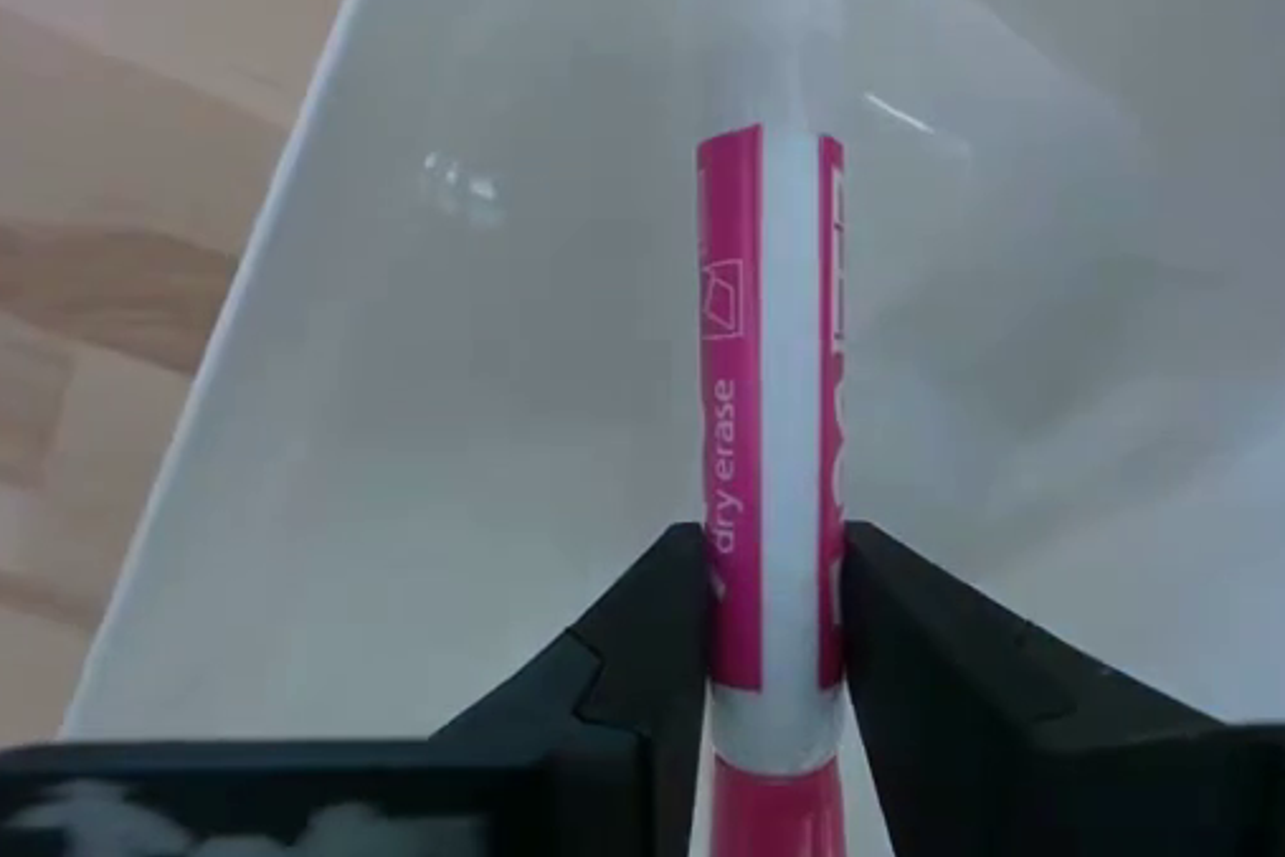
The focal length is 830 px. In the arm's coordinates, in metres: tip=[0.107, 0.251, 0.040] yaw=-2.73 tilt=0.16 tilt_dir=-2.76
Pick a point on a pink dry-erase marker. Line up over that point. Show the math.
Pink dry-erase marker: at (769, 406)
Spot straight below the gripper: (785, 564)
Error right in the image ≈ -0.005 m
Error up in the image ≈ 0.026 m
Image right, in the arm's axes = (cos(yaw), sin(yaw)) = (cos(-2.73), sin(-2.73)) = (-0.916, -0.400)
Image up, in the arm's axes = (-sin(yaw), cos(yaw)) = (0.400, -0.916)
Move = error right × image right + error up × image up = -0.005 × (-0.916, -0.400) + 0.026 × (0.400, -0.916) = (0.015, -0.022) m
Goal = tip + move = (0.107, 0.251) + (0.015, -0.022) = (0.122, 0.229) m
Length of the move = √(0.015² + (-0.022)²) = 0.027 m
Lined up before the move (within 0.02 m)? 0.027 ≥ 0.02, so no
